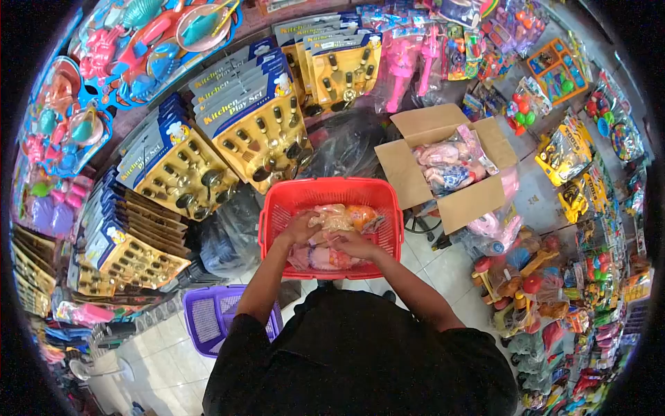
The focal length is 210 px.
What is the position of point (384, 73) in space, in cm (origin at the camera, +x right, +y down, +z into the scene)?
(20.4, -58.1, 72.8)

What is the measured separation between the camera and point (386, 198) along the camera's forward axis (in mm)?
632

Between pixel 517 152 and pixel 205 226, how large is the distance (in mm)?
1991

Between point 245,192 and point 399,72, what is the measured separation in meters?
0.96

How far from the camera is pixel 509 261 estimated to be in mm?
1060

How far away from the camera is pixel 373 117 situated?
111.5cm

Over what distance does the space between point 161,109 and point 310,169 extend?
717 mm

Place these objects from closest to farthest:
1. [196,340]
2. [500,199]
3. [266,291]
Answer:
[266,291] < [196,340] < [500,199]

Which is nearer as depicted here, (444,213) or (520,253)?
(444,213)

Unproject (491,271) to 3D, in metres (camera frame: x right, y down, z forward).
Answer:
(1.072, 0.394, 1.131)

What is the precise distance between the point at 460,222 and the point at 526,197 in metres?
1.01

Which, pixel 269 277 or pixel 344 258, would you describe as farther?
pixel 344 258

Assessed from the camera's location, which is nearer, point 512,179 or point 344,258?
point 344,258

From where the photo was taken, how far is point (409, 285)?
1.463 ft

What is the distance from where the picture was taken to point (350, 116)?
3.696 ft

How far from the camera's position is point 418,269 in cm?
144.9

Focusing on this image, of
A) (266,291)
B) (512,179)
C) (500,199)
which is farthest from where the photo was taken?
(512,179)

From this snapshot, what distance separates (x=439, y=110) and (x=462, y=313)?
1535 mm

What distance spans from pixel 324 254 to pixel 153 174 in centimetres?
63.4

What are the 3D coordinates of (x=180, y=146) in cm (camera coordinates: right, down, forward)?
(-45.3, -19.9, 48.0)

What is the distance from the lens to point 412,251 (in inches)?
56.35

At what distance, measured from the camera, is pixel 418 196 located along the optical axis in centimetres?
70.7

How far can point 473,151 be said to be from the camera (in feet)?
2.48
